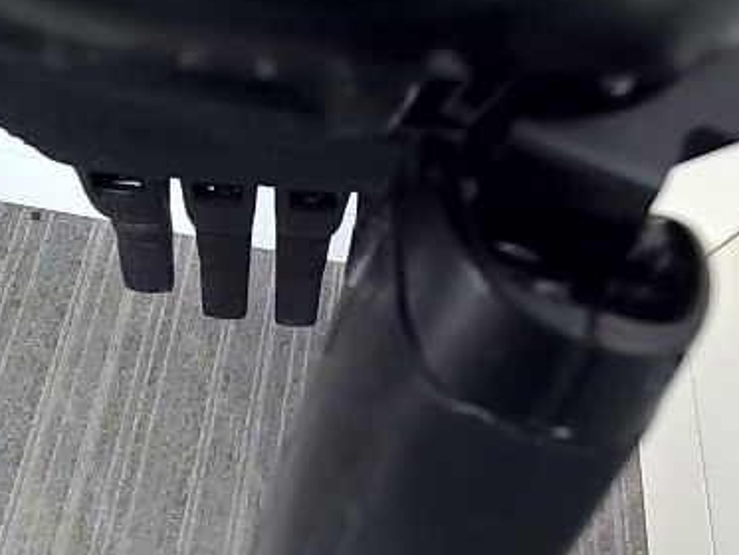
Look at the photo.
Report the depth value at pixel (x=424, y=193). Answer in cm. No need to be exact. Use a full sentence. The distance between the camera and pixel (x=424, y=193) comes out to 6 centimetres.
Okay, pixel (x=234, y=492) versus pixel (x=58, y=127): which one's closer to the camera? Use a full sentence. In this photo, of pixel (x=234, y=492) and pixel (x=58, y=127), the one closer to the camera is pixel (x=58, y=127).
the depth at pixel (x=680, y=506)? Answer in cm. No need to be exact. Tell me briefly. The camera depth at pixel (x=680, y=506) is 61 centimetres.
